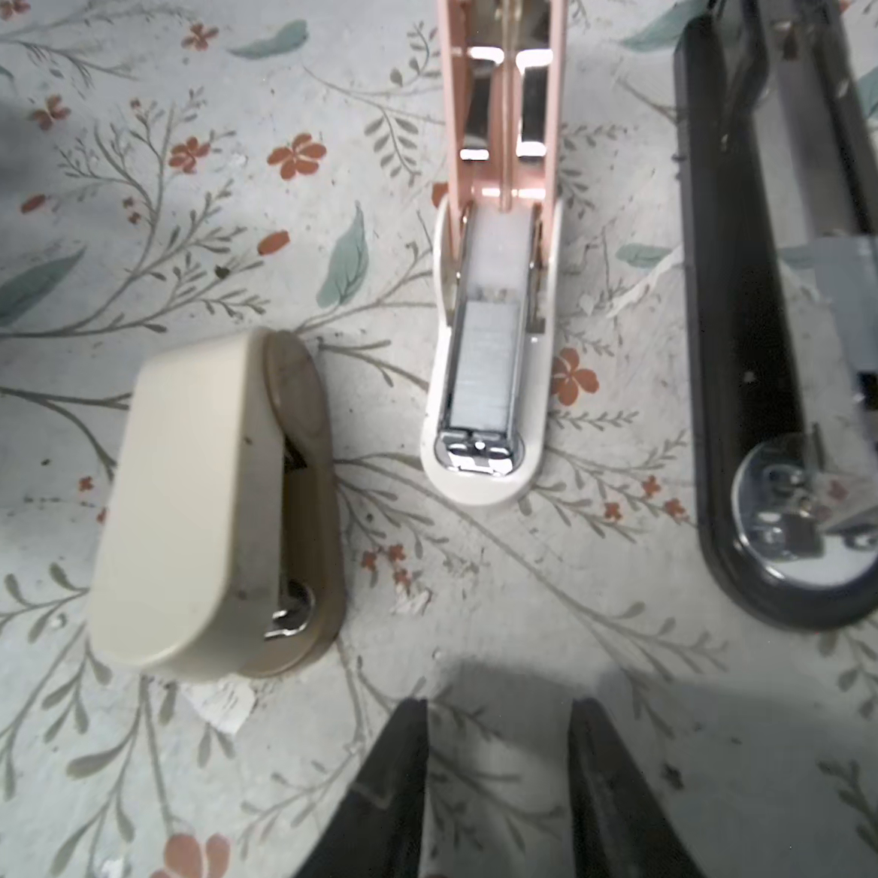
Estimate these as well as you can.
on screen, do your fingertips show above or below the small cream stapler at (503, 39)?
The fingertips appear below the small cream stapler at (503, 39) in the photo.

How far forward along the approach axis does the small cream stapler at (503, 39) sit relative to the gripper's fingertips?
Close to 5.5 centimeters.

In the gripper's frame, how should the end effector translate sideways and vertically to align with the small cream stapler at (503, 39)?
It's 0.3 centimeters right and 10.7 centimeters up in the gripper's frame.

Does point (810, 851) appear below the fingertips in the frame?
Yes.

